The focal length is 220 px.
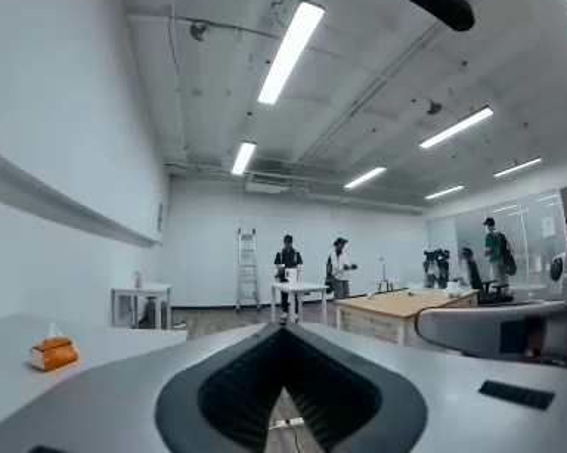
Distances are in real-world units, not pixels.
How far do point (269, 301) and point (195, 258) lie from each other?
2021 mm

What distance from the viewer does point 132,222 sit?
2491 mm

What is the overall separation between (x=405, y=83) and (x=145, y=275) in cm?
505.5

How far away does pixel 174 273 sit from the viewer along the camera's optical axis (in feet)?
14.838

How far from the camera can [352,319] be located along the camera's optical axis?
3.478 meters

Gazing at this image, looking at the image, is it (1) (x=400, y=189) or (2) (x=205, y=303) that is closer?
(2) (x=205, y=303)

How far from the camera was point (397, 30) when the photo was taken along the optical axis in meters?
1.767

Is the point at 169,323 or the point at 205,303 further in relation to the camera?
the point at 205,303

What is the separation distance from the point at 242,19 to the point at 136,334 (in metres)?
2.704

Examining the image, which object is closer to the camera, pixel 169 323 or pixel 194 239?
pixel 169 323

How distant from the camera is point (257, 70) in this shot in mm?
2400

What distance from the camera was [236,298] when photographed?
4.874 metres

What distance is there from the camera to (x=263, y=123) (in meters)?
3.554

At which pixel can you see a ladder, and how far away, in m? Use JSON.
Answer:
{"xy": [247, 267], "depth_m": 5.186}

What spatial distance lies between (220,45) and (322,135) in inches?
97.68

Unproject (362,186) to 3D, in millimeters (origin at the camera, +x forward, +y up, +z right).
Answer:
(6314, 1170, 2339)

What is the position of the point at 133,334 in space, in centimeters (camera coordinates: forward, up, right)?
(100.2, -59.0, -80.1)

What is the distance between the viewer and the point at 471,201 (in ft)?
18.933
